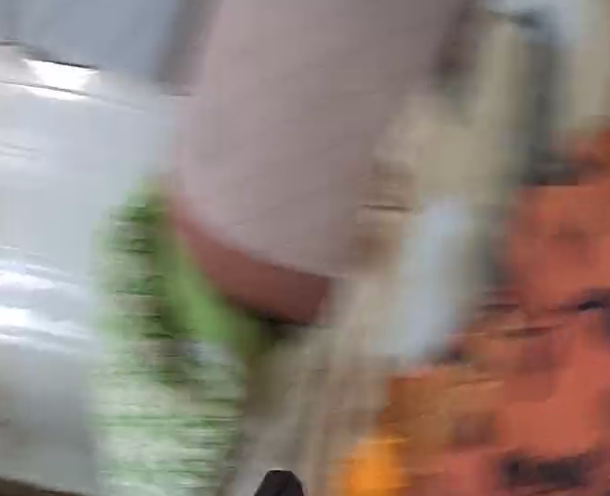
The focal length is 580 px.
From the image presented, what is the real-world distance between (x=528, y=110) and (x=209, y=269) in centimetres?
40.9

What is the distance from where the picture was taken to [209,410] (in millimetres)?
538

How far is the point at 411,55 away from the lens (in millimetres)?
405

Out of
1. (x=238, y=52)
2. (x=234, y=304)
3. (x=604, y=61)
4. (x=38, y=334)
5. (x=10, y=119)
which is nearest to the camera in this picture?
(x=604, y=61)

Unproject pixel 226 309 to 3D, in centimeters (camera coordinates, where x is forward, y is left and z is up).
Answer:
(61.1, 8.5, -6.3)

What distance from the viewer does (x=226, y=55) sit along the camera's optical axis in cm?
50.6

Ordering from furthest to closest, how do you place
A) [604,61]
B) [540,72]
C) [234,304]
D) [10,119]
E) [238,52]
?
[10,119] > [234,304] > [238,52] > [540,72] > [604,61]

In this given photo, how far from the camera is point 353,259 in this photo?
50.9 cm

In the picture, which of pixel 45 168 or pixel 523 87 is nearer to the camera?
pixel 523 87

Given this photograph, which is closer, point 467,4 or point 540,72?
point 540,72

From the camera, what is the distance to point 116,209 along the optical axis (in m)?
0.85

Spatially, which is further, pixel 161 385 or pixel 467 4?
pixel 161 385

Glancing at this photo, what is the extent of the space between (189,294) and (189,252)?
48mm

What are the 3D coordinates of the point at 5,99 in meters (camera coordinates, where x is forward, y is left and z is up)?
(0.753, 0.455, 0.226)

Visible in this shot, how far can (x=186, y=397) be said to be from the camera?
556 mm

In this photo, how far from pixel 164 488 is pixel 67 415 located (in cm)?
63.0

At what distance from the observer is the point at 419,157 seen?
0.43 meters

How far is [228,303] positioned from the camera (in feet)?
2.02

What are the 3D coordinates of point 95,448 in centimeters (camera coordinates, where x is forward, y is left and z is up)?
(121.4, 50.4, -43.3)

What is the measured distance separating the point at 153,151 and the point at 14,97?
0.24 metres

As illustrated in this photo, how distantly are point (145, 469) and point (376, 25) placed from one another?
0.55 meters

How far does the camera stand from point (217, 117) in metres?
0.53

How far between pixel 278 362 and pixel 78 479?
93.5 centimetres
